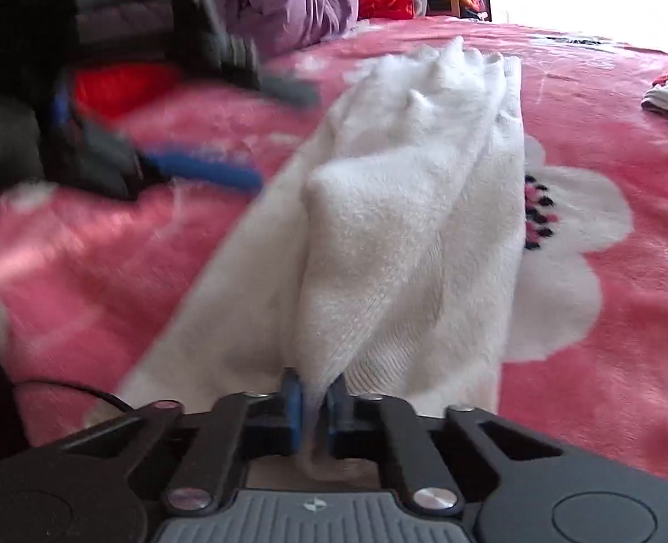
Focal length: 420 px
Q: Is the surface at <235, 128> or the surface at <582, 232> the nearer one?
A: Pretty sure it's the surface at <582, 232>.
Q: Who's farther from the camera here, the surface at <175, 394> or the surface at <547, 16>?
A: I think the surface at <547, 16>.
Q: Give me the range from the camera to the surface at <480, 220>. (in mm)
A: Estimated at 179 millimeters.
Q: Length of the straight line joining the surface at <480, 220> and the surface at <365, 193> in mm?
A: It comes to 53 millimeters.
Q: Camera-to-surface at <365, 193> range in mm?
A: Approximately 180 millimeters.
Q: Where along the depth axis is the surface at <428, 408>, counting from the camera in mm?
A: 129 millimeters, roughly.
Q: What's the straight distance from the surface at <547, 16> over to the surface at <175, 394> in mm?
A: Best guess: 3553 millimeters.
